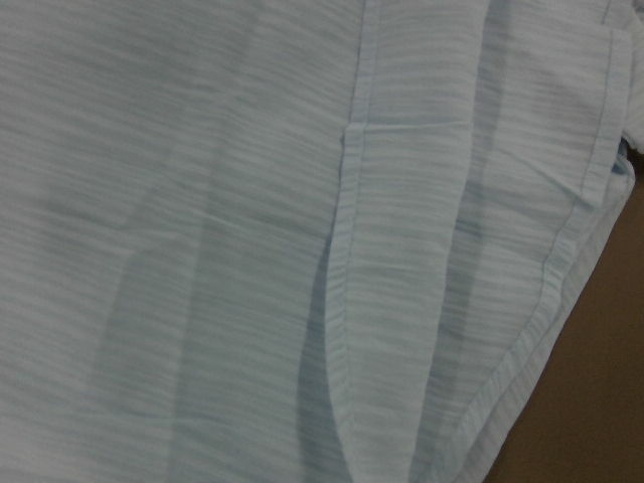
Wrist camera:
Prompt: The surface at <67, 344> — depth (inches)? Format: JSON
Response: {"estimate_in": 6.8}

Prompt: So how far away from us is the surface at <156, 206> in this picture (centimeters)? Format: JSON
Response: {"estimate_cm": 18.2}

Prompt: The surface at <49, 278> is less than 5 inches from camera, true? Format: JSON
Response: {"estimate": false}

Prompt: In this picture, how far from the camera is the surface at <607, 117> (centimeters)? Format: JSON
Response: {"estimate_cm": 20.4}

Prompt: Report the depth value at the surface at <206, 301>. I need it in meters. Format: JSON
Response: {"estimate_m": 0.182}

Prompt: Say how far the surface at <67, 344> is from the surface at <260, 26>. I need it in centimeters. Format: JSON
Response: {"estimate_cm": 14.7}

